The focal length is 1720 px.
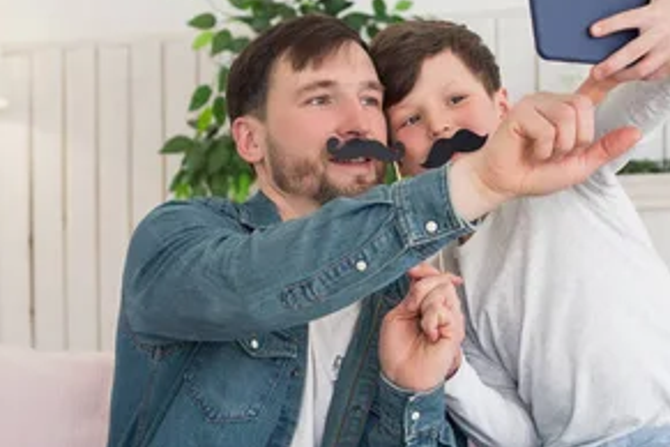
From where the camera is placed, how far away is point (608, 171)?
2114mm

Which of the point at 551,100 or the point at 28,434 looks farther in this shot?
the point at 28,434

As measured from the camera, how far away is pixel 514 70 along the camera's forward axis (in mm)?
3963

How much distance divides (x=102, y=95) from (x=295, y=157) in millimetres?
2442

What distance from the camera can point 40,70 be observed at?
4.49 meters

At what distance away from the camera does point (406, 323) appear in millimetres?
1887

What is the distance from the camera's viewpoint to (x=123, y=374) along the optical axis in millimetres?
2041

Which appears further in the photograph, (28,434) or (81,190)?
(81,190)

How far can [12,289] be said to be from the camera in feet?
14.8

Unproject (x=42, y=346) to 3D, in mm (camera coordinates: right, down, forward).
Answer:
(-762, 320, 4440)

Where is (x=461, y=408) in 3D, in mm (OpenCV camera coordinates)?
(146, 214, 1989)

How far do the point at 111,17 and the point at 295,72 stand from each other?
245 centimetres

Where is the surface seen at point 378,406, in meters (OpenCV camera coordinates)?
(0.05, 0.20, 1.93)

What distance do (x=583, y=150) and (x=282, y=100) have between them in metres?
0.46

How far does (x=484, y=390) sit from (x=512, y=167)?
42 cm

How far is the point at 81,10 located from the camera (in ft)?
14.7

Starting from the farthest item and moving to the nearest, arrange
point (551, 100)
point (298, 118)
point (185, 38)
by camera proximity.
point (185, 38), point (298, 118), point (551, 100)

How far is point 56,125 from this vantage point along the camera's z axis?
4465 millimetres

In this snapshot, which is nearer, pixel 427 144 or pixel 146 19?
pixel 427 144

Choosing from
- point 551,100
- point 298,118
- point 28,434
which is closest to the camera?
point 551,100

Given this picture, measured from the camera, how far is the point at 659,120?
2054 mm

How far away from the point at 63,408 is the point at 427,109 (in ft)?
2.43

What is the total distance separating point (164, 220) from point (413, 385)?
0.34 metres
